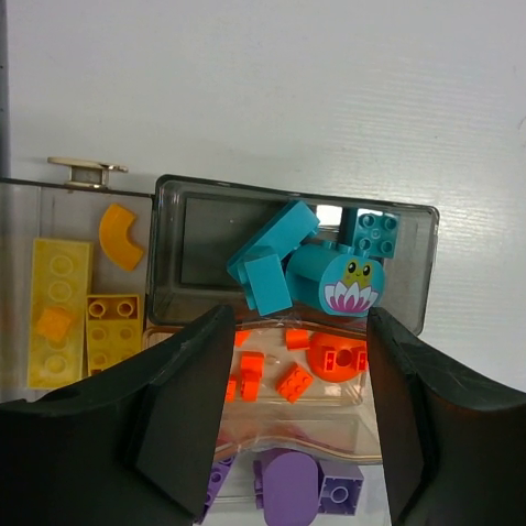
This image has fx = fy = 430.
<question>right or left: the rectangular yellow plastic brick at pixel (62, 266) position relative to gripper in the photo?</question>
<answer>Left.</answer>
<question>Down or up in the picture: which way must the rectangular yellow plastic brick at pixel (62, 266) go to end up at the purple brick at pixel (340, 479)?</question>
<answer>Down.</answer>
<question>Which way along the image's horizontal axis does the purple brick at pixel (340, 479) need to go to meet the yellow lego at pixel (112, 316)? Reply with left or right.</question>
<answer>Left.</answer>
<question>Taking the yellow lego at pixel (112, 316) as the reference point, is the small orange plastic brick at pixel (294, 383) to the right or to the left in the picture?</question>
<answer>Right.</answer>
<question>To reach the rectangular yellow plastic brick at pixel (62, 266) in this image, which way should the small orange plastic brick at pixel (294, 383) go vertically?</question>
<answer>Up.</answer>
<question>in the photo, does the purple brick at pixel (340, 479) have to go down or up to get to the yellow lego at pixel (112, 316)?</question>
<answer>Up.</answer>
